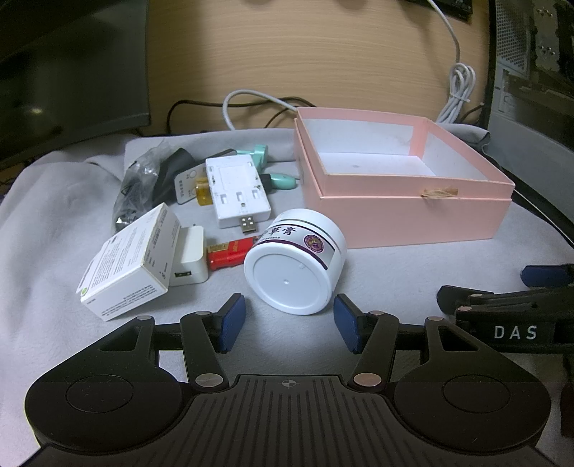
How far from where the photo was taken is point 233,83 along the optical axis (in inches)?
15.40

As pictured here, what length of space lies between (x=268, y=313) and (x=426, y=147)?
1.104ft

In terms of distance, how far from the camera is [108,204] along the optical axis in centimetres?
27.3

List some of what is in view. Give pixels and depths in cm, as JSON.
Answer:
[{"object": "grey cloth", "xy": [394, 280], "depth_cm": 18.6}, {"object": "white jar", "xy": [295, 264], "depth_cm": 13.6}]

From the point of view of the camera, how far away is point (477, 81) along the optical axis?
369mm

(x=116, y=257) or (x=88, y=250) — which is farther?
(x=88, y=250)

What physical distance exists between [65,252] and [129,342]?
0.207m

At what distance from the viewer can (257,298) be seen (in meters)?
0.175

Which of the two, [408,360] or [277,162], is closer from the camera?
[408,360]

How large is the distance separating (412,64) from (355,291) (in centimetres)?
43.7

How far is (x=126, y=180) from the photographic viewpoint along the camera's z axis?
0.232 metres

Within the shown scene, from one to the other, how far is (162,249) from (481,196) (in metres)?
0.257

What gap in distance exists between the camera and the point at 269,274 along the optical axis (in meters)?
0.147

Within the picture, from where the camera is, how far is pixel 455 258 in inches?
8.00

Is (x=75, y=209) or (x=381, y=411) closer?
(x=381, y=411)

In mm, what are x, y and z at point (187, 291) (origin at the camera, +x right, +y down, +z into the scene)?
(-72, 39, 178)

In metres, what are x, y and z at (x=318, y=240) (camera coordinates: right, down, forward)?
(0.016, 0.002, 0.141)

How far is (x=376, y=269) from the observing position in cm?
19.8
